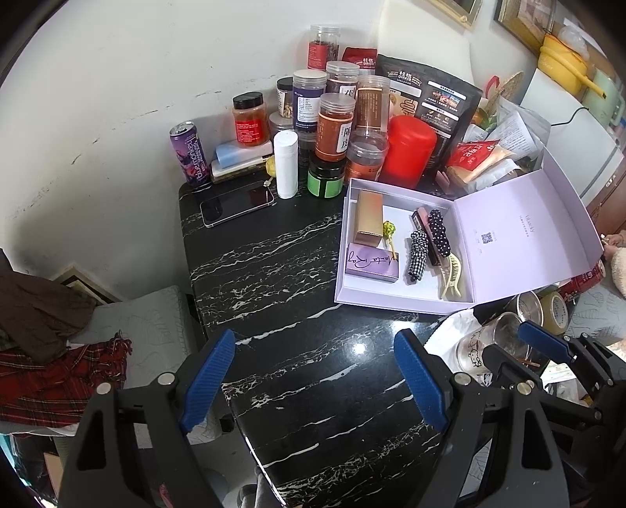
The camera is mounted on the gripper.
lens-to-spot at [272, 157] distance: 454 mm.
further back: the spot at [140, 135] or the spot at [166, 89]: The spot at [140, 135].
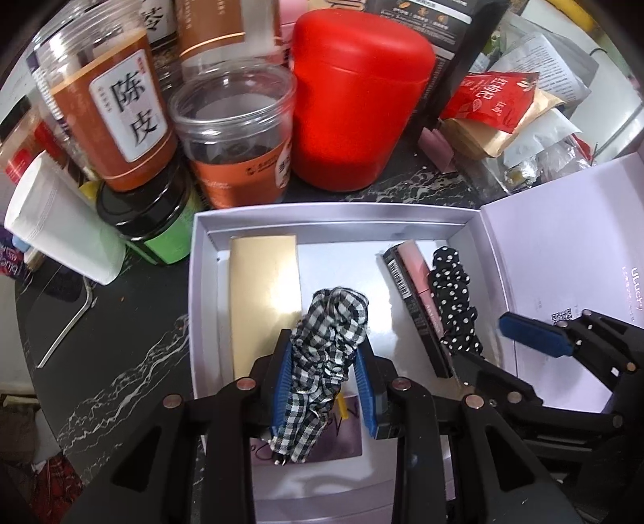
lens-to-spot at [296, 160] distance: 195 mm.
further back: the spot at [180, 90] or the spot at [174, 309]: The spot at [174, 309].
